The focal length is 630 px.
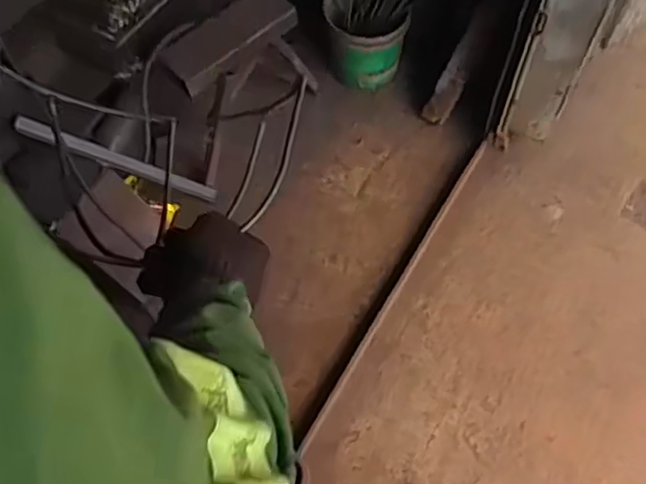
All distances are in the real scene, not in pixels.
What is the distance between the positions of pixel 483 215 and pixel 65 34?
0.91 m

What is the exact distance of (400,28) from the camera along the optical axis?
150.1cm

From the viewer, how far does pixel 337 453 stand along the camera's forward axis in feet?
3.97

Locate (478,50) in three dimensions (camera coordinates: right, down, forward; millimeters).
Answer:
(349, -424, 1415)

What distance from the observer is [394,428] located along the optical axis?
4.120ft

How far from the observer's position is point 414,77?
152.2cm

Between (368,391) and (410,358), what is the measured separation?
0.381 ft

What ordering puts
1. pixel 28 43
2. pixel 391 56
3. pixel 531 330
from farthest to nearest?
pixel 391 56 > pixel 531 330 > pixel 28 43

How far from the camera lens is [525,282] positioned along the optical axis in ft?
4.59

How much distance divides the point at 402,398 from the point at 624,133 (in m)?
0.88

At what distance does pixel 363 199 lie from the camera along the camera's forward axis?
1457 mm

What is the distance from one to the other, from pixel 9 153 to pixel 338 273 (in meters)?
0.66

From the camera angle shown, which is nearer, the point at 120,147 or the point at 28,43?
the point at 28,43

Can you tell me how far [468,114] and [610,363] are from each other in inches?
25.44

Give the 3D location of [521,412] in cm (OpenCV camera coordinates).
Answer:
(42.1, 36.1, 129.0)

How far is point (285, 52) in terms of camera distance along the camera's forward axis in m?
1.39

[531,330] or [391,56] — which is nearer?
[531,330]

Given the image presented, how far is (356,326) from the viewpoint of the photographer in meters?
1.33

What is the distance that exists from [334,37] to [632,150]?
0.79 m

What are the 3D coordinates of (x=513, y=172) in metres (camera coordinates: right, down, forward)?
(0.449, -0.162, 1.465)

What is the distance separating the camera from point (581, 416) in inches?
50.40

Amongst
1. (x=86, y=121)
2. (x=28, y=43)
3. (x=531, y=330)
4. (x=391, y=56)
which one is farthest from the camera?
(x=391, y=56)
